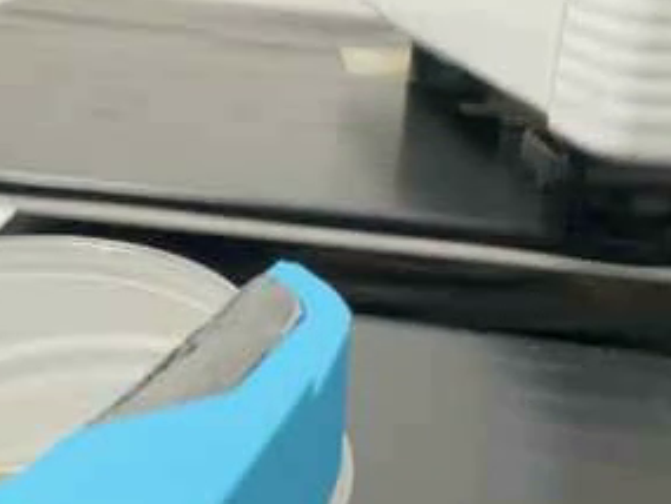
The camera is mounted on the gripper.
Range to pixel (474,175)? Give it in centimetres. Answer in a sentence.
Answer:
From where the picture was taken, pixel (474,175) is about 45.2 cm away.
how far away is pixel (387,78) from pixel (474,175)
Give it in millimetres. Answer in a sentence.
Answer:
The distance separating pixel (474,175) and pixel (387,78) is roughly 223 mm.
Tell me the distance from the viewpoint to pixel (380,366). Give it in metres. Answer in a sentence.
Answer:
Measured from the camera, pixel (380,366) is 0.263 m away.
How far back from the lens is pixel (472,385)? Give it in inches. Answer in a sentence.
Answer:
Pixel (472,385) is at a depth of 10.2 in.
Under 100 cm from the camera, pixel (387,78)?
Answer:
Yes.
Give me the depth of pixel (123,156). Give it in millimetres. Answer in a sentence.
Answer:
The distance between the lens and pixel (123,156) is 421 mm.
